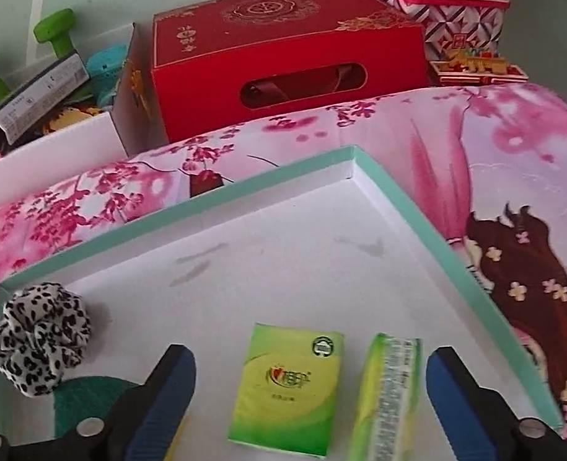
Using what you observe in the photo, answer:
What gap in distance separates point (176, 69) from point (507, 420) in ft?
1.34

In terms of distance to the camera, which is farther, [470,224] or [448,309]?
[470,224]

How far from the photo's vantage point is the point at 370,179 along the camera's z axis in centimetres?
26.7

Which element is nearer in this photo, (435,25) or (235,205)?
(235,205)

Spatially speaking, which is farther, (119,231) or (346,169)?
(346,169)

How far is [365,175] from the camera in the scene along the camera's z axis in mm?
269

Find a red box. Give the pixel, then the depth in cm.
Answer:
(289, 59), 39.7 cm

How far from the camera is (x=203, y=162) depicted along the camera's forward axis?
317 mm

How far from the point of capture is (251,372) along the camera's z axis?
0.18m

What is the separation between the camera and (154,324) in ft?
0.74

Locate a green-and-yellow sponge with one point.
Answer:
[84, 400]

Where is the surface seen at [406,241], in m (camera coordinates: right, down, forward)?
(0.081, 0.007, 0.242)

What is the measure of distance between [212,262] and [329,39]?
0.30 metres

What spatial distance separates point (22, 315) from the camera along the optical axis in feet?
0.56

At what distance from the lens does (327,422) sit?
159mm

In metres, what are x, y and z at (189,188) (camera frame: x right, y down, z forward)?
(-0.076, -0.034, 0.301)

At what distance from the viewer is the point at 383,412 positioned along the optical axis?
5.34 inches

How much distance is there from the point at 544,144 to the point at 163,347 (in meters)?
0.36

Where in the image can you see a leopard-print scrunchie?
[44, 345]

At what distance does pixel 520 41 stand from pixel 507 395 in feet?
3.10
